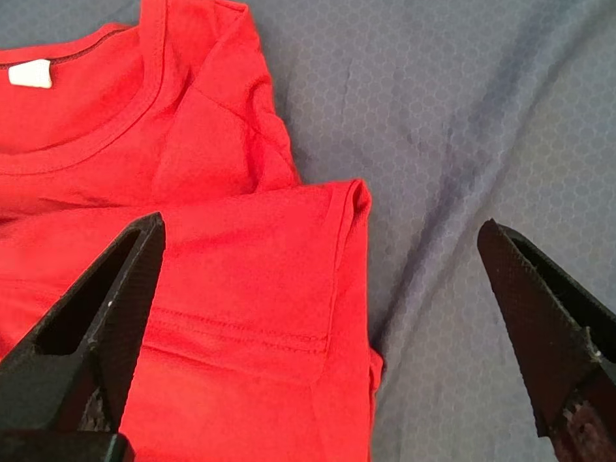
The camera sees the spot at x=576, y=215 at a depth of 0.234 m.
The camera sees the folded sleeve hem at x=287, y=285 at a depth of 0.224 m.
The camera sees the spot at x=273, y=64 at a depth of 0.262 m.
The camera sees the spot at x=92, y=51 at a depth of 0.282 m.
The camera sees the spot at x=270, y=172 at a depth of 0.239 m.
The camera sees the spot at x=201, y=106 at a depth of 0.248 m.
The estimated depth of the spot at x=32, y=73 from the camera is 0.288 m.
Relative to the camera, the spot at x=27, y=106 sits at a depth of 0.286 m.
